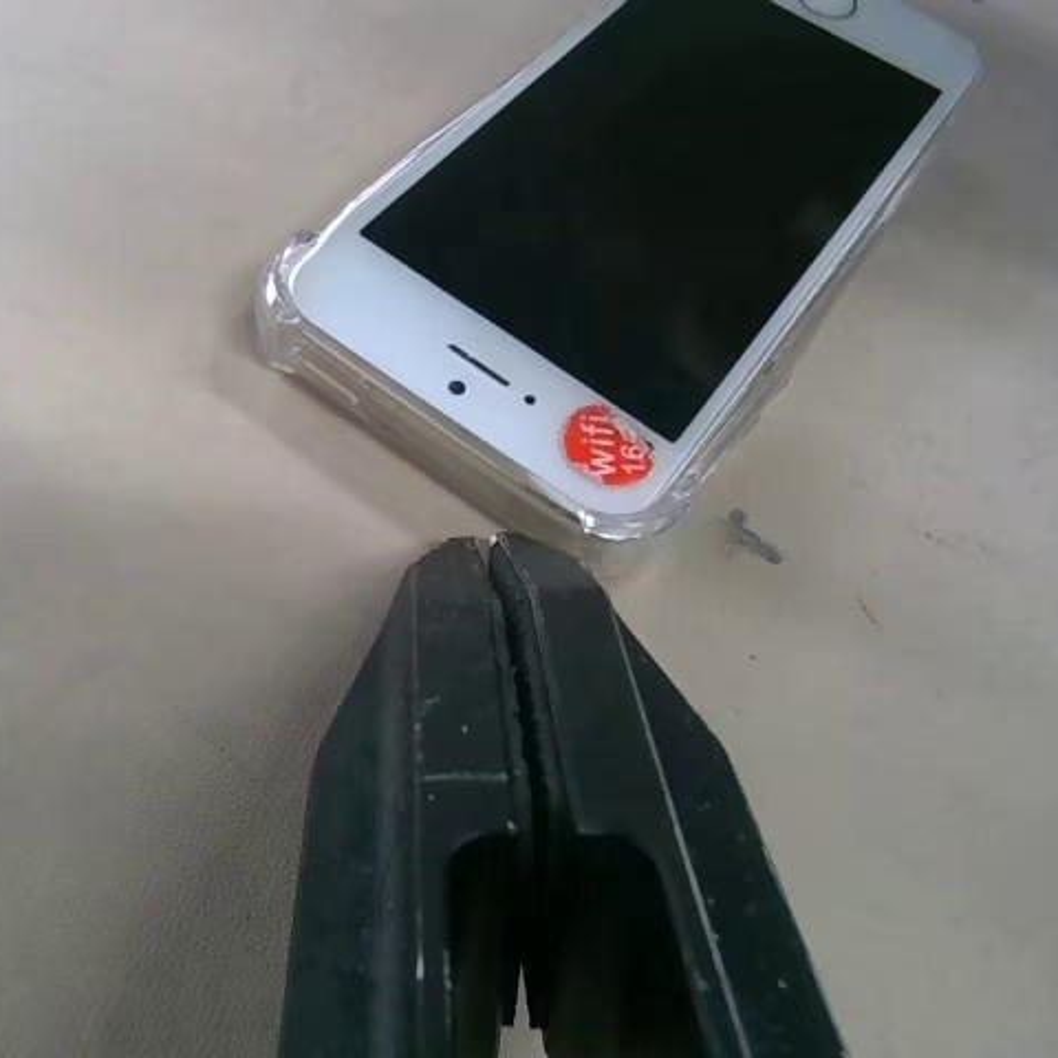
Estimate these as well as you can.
depth reading for the red round sticker = 4.2 inches
the red round sticker actual length = 0.4 inches
